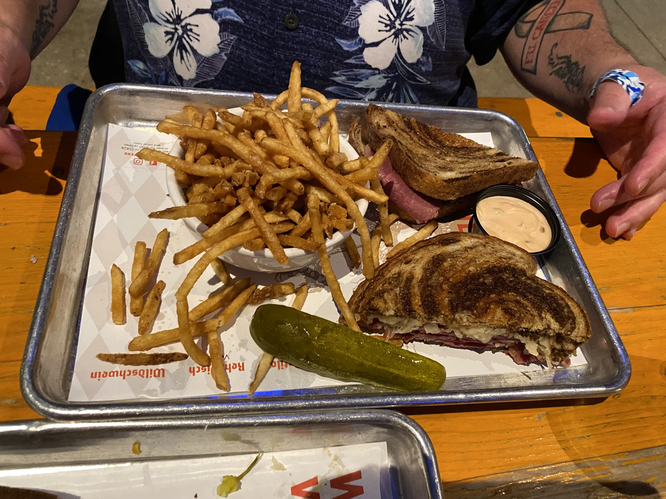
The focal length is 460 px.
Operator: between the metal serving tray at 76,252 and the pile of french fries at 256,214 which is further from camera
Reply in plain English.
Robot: Comparing the metal serving tray at 76,252 with the pile of french fries at 256,214, the object at greater depth is the metal serving tray.
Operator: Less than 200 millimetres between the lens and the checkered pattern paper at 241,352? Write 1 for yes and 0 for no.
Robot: 0
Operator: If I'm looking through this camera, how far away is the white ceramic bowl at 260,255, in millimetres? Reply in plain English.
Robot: The white ceramic bowl at 260,255 is at a depth of 244 millimetres.
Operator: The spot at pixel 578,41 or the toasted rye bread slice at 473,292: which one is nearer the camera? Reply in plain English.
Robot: When the spot at pixel 578,41 and the toasted rye bread slice at 473,292 are compared by distance to the camera, the closer is the toasted rye bread slice at 473,292.
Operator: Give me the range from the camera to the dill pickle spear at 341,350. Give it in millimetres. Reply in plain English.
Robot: As far as I can tell, the dill pickle spear at 341,350 is 243 millimetres from the camera.
